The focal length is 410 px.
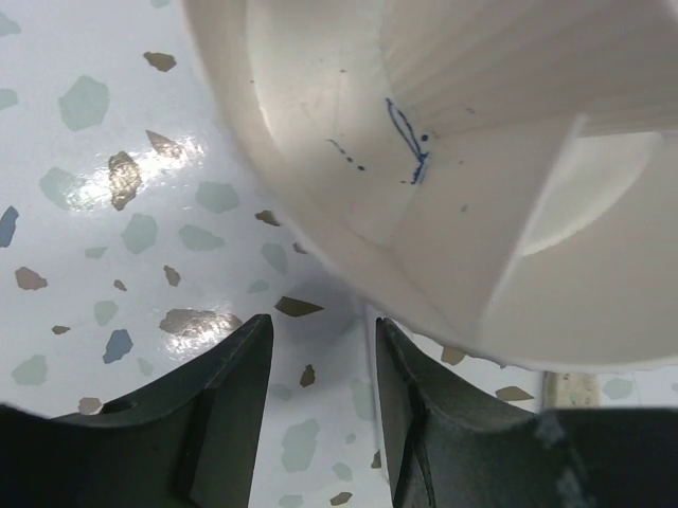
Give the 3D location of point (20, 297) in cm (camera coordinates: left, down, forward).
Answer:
(12.2, 1.5, 15.3)

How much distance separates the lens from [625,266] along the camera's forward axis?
0.101 m

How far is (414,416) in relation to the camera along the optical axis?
0.070 meters

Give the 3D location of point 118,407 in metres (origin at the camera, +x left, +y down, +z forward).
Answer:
(0.039, 0.026, 0.070)

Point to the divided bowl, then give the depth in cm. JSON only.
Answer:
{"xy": [350, 138], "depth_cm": 13.7}

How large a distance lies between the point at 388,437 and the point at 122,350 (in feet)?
0.375

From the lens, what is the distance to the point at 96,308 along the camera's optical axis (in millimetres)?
157

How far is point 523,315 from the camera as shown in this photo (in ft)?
0.302

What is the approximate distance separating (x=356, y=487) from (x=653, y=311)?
15.0 centimetres

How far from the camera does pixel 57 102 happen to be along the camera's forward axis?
0.140m

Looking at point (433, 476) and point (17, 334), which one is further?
point (17, 334)

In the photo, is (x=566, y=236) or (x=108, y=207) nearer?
(x=566, y=236)

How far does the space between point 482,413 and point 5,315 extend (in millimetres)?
174

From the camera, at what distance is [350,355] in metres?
0.172

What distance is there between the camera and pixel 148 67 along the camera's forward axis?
14.0cm

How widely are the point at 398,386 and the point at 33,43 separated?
0.519 ft

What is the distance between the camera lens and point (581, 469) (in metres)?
0.031

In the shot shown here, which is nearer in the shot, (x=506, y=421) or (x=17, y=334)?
(x=506, y=421)
